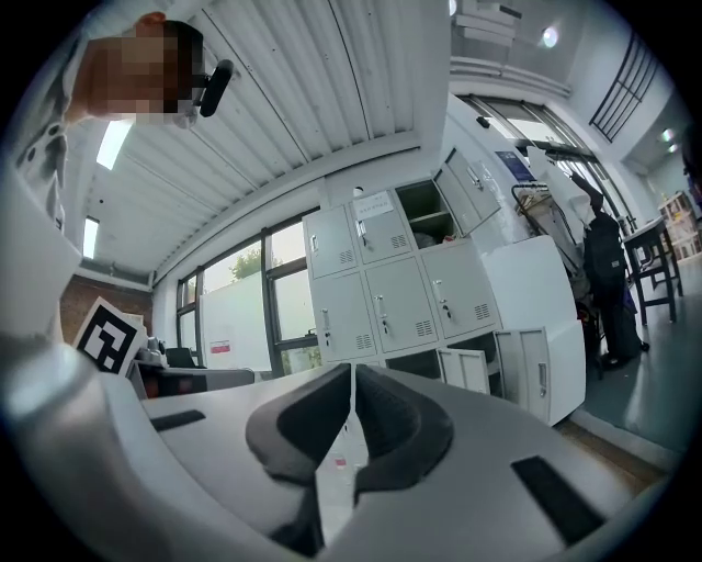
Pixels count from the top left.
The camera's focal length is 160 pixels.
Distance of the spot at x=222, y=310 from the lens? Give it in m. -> 2.125 metres
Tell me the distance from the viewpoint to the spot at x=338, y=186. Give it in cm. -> 162.7 centimetres
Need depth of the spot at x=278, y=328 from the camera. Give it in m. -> 1.772 metres
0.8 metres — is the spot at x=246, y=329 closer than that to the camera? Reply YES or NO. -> NO
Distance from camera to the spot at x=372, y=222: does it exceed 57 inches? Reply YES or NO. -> NO
